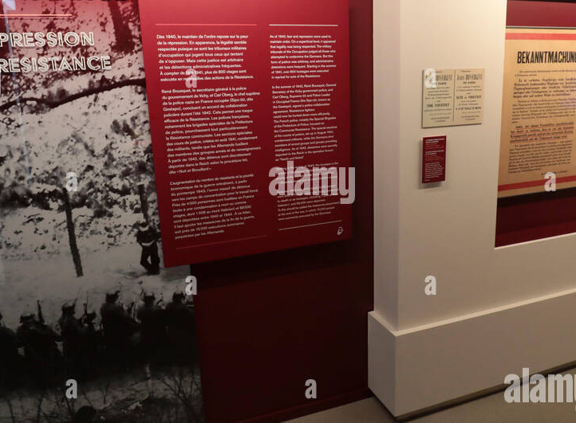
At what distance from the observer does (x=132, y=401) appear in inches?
98.3

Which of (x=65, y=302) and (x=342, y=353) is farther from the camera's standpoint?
(x=342, y=353)

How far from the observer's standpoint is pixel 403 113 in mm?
2384

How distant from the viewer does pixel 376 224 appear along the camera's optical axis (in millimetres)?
2744

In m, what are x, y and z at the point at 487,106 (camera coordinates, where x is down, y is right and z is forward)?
(-0.54, 1.02, 2.53)

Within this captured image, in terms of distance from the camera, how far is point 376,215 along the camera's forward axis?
2.73 m

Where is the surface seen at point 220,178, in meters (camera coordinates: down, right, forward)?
(-0.16, -0.31, 2.39)

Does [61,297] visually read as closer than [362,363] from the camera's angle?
Yes

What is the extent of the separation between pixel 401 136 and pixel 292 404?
160cm

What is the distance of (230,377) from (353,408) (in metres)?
0.77

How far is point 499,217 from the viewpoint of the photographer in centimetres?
299

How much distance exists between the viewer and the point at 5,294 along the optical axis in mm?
2235

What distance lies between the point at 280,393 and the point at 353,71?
178 centimetres

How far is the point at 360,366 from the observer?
9.64 feet

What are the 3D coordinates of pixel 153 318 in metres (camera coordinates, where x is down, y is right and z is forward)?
(0.52, -0.64, 2.45)

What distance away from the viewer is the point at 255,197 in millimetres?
2457

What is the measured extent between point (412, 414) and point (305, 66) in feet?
6.47

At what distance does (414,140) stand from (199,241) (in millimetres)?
1147

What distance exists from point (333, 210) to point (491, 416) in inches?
58.3

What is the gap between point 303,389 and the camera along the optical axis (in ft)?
9.30

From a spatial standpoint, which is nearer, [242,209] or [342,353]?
[242,209]
